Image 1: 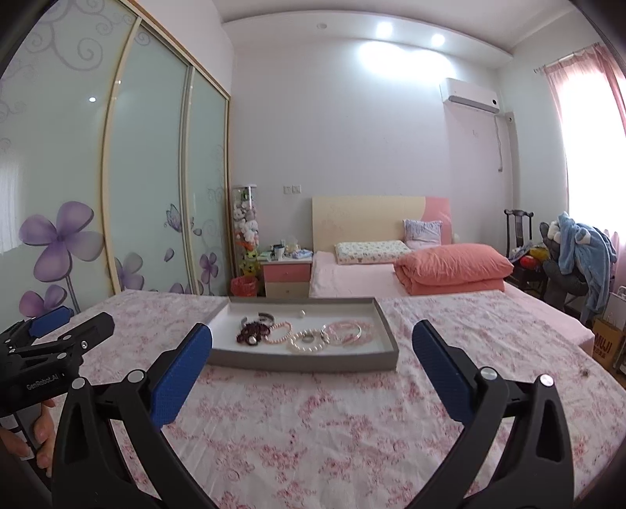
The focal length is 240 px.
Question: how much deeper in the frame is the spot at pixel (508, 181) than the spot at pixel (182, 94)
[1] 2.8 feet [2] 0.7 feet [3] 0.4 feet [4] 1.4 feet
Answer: [1]

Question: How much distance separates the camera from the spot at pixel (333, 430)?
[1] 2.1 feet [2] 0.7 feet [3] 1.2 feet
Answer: [2]

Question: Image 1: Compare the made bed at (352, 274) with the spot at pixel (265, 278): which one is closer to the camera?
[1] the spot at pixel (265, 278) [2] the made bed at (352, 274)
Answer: [2]

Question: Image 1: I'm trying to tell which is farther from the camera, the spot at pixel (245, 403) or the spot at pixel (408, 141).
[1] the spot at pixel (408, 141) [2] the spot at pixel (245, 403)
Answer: [1]

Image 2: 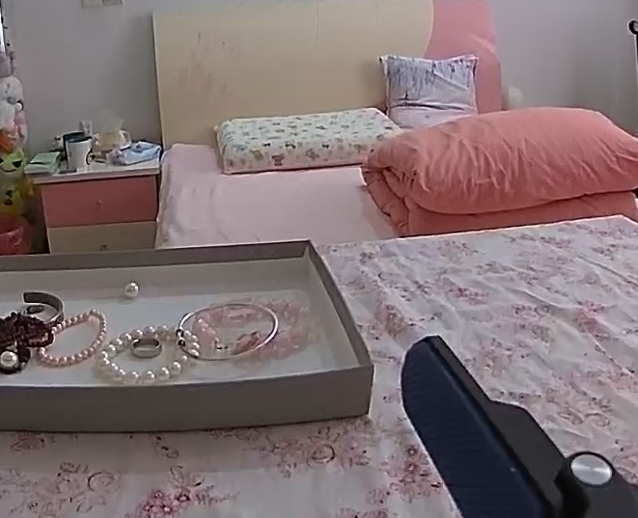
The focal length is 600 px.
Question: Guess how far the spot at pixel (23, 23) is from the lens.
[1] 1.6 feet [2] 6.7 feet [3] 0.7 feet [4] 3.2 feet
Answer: [2]

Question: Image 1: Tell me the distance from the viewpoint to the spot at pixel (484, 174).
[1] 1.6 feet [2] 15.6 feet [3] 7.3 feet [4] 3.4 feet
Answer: [3]

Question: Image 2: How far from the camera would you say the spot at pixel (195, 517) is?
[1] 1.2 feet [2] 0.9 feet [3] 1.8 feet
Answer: [2]

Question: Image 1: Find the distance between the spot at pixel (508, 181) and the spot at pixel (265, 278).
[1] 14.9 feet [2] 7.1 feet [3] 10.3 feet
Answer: [3]

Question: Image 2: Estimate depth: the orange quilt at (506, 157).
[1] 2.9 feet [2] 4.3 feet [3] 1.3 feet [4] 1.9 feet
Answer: [2]

